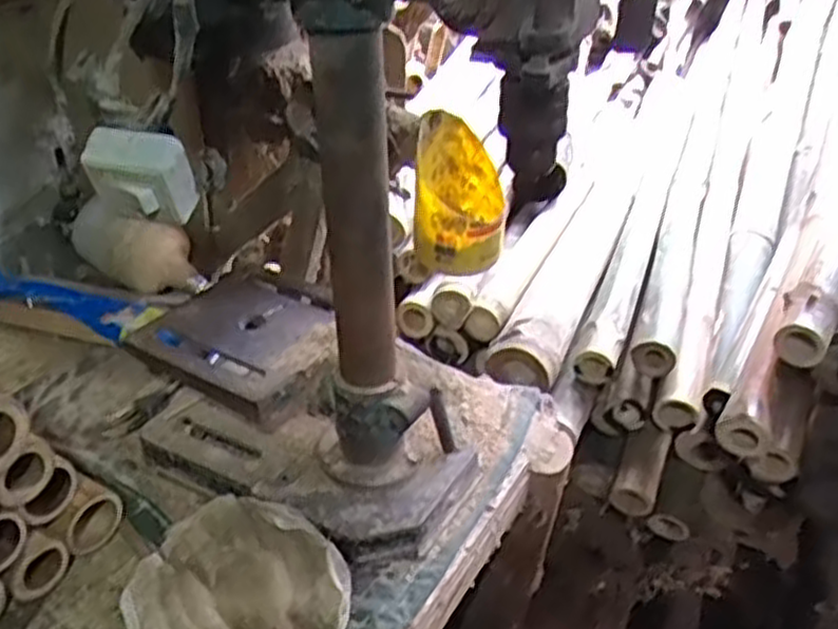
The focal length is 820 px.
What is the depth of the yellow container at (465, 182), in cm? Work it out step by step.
Edge pixels: (456, 115), (450, 275)
Real span ≈ 16.4 cm
Apparent span = √((456 − 450)² + (275 − 115)²) = 160 px
Depth = focal length × real span ÷ apparent span = 820 × 16.4 ÷ 160 = 84.0 cm
